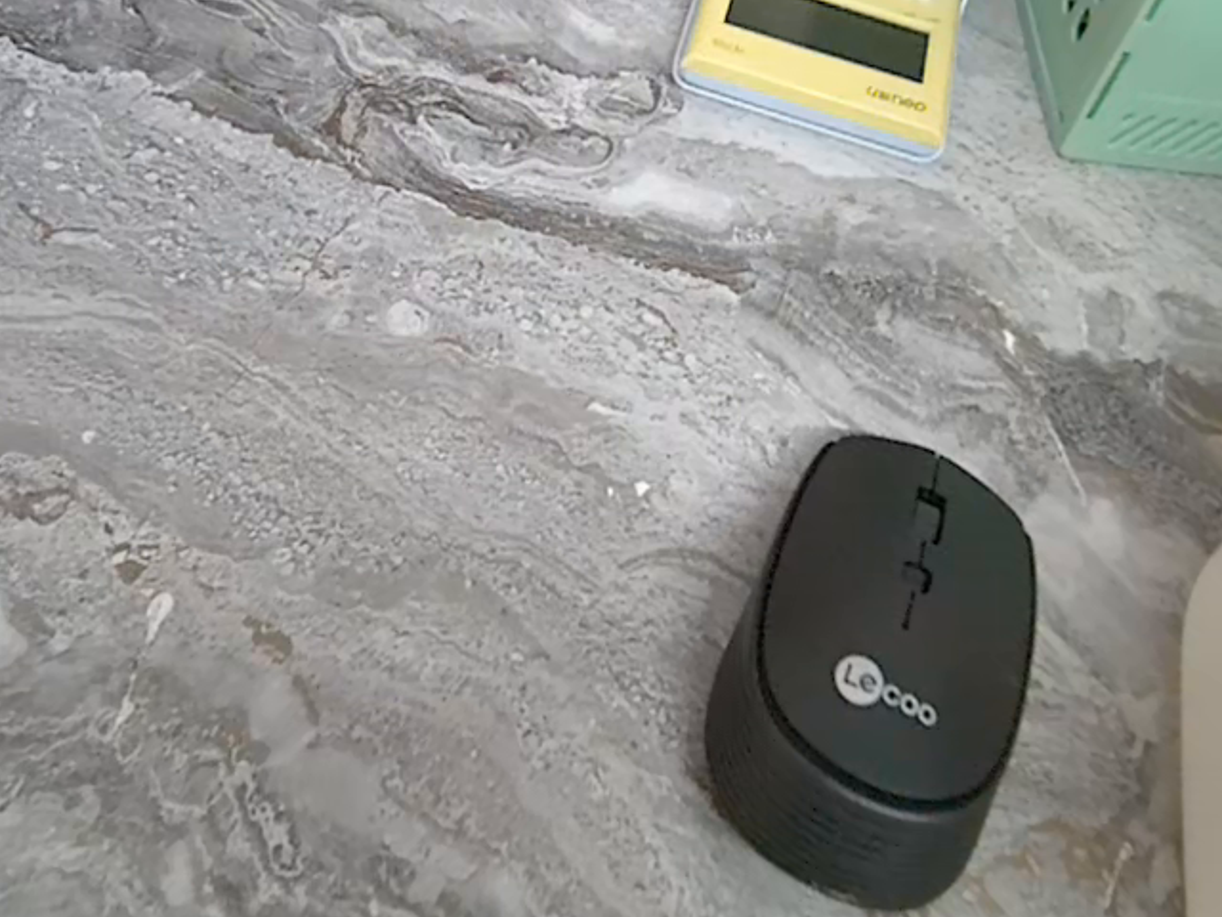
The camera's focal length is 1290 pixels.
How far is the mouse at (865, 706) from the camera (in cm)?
25.7
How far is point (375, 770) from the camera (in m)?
0.251
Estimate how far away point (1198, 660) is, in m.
0.267
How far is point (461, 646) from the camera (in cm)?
26.7
